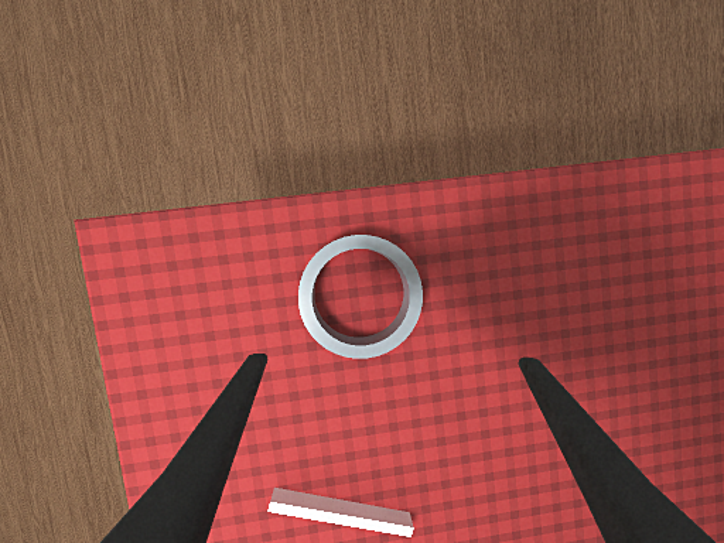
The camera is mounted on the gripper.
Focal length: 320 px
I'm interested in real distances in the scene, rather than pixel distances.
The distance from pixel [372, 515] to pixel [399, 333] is 6 inches.
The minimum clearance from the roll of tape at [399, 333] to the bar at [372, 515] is 5 inches.
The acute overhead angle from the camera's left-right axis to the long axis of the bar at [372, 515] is 14 degrees.
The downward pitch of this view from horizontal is 84 degrees.
